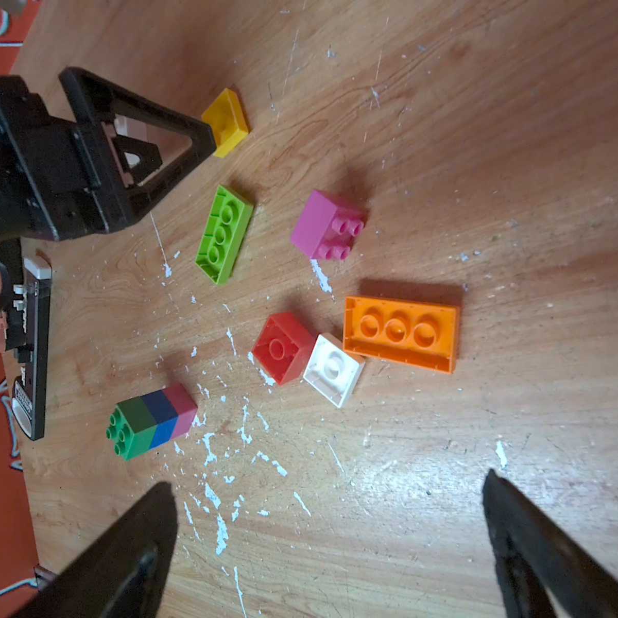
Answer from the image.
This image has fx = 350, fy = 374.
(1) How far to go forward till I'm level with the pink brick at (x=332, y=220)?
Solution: 12cm
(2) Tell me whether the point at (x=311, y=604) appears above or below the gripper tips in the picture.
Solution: below
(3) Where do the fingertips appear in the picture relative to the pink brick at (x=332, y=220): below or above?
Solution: below
